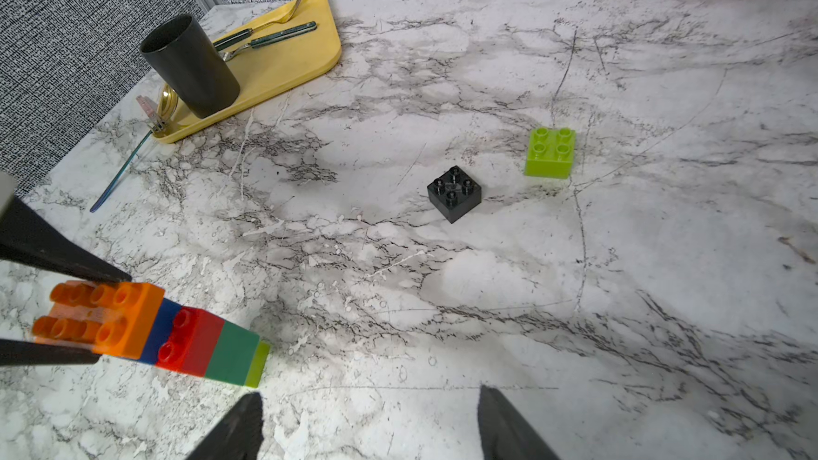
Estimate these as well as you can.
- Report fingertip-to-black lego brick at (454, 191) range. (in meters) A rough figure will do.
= 0.19
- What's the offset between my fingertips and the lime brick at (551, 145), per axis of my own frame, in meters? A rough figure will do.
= right: 0.14, then up: 0.04, then forward: 0.19
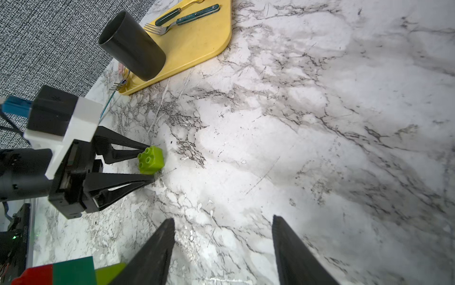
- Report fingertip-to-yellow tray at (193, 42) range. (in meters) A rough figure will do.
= 0.34
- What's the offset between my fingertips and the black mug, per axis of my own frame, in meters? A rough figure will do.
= left: 0.18, then up: 0.11, then forward: 0.27
